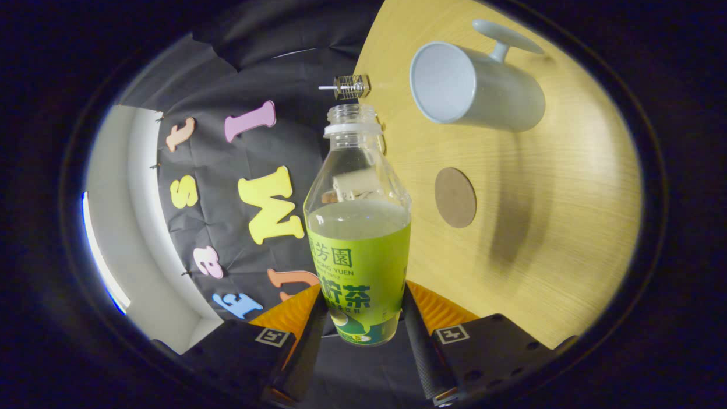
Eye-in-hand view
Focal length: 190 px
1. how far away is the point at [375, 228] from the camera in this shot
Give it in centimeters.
8.7cm.
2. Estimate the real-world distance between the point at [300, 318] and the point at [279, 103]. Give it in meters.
It's about 0.945m.
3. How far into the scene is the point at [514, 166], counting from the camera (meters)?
Somewhere near 0.153m.
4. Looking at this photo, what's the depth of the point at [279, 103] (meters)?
It's 0.695m away.
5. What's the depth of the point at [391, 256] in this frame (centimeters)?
The depth is 9.2cm.
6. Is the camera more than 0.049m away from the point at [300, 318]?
Yes.
